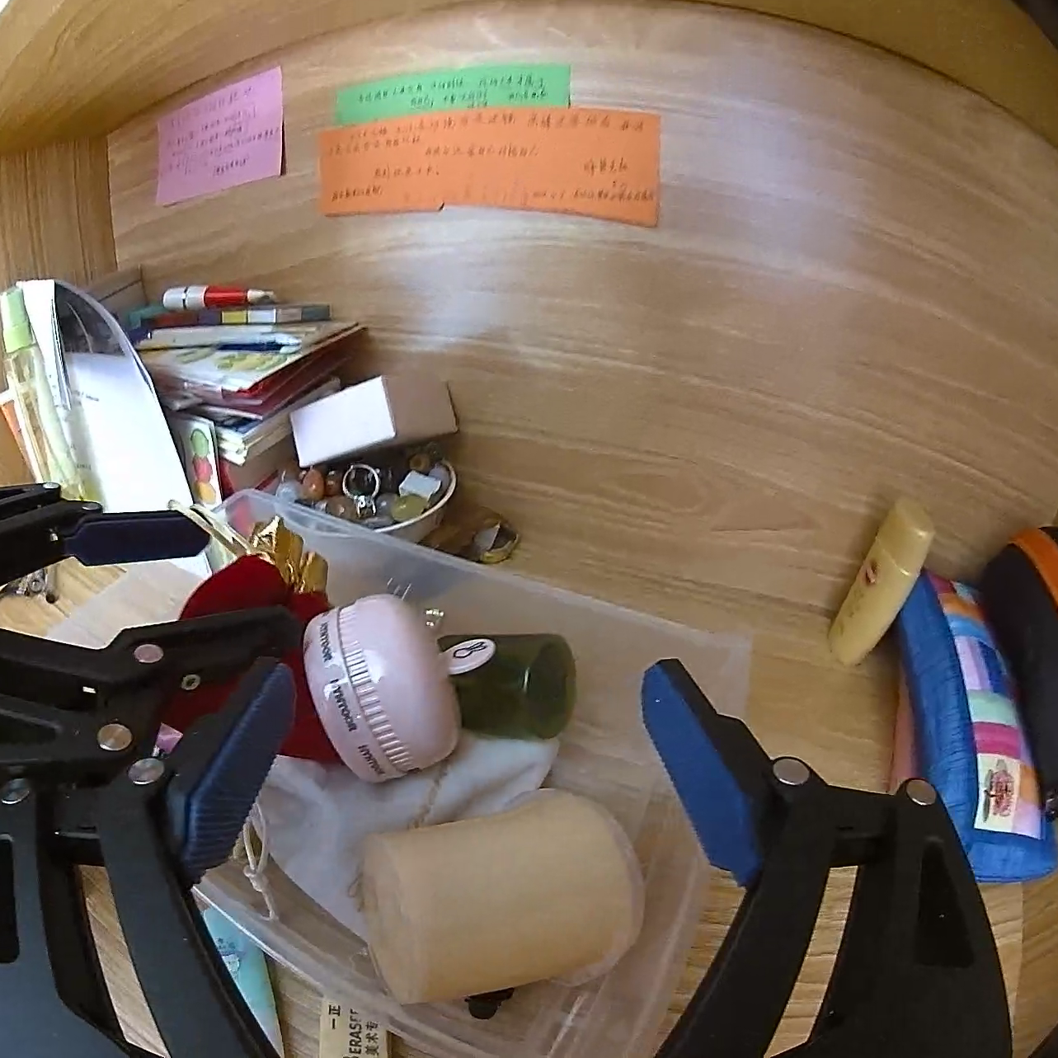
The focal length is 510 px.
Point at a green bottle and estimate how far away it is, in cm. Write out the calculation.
Location: (524, 684)
Opposite edges: (507, 635), (507, 740)
Apparent span = 740 − 635 = 105 px
Real span ≈ 3.9 cm
Distance = focal length × real span / apparent span = 510 × 3.9 / 105 = 18.9 cm
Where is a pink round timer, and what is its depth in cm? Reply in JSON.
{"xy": [379, 688], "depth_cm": 14.0}
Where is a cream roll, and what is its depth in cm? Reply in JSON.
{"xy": [503, 894], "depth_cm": 10.3}
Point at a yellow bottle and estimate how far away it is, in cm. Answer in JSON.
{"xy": [878, 580], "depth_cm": 21.1}
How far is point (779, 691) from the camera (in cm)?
23.4
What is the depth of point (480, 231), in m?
0.249
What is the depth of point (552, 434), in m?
0.300
